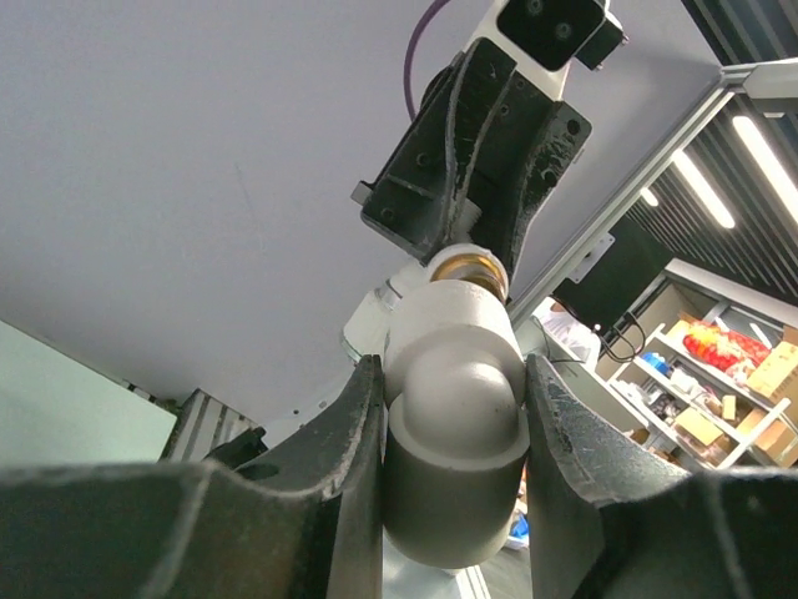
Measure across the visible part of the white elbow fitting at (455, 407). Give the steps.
Actual size ≈ 7.2 cm
Edges: (454, 567), (457, 280)
Size in pixels = sqrt((457 - 454)^2 + (567 - 280)^2) = 287 px
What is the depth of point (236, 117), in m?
0.694
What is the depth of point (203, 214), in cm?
72.0
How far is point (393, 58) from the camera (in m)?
0.721
